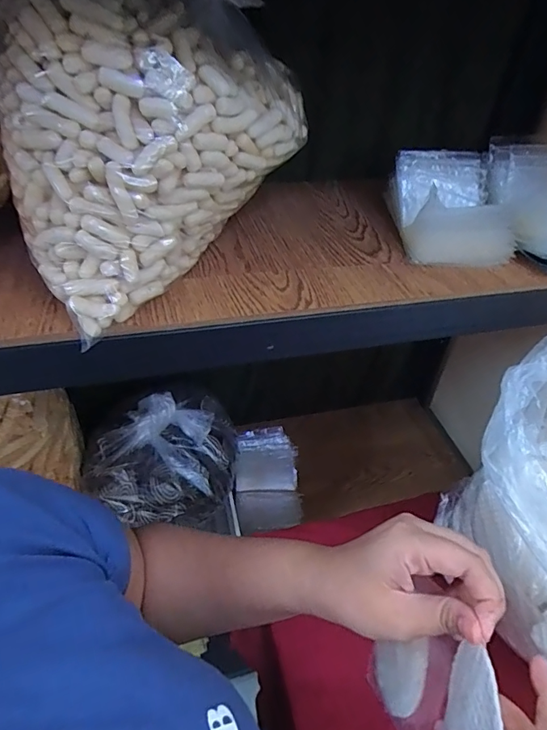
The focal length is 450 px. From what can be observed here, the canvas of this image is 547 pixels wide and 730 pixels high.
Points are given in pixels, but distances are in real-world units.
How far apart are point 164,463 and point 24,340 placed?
320 mm

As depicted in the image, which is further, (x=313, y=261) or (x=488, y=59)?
(x=488, y=59)

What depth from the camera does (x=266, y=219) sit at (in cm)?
54.6

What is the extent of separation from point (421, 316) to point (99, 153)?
313mm

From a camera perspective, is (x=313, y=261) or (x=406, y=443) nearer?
(x=313, y=261)

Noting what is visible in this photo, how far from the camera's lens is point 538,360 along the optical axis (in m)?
0.388

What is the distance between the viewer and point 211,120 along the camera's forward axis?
13.16 inches

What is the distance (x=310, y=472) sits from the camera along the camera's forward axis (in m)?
0.854

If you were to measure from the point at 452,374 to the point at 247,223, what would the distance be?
2.050ft

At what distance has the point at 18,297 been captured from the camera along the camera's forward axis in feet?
1.319

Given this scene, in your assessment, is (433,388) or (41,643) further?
(433,388)

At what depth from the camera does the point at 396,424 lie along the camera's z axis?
95.6 cm

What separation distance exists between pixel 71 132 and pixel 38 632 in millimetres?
306

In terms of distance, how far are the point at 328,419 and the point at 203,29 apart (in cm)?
71.4

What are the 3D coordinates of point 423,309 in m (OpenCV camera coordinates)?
(0.146, -0.054, 0.431)

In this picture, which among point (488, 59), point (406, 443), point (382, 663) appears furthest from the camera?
point (406, 443)

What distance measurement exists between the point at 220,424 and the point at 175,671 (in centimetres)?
48.0

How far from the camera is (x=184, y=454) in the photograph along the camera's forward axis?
648 millimetres

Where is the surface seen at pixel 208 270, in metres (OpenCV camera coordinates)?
(-0.064, -0.095, 0.444)

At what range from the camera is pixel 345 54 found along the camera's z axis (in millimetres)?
508

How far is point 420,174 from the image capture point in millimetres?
513

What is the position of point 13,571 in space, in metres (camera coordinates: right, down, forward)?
(-0.113, 0.090, 0.202)

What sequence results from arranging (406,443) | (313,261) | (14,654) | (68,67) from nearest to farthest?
(14,654), (68,67), (313,261), (406,443)
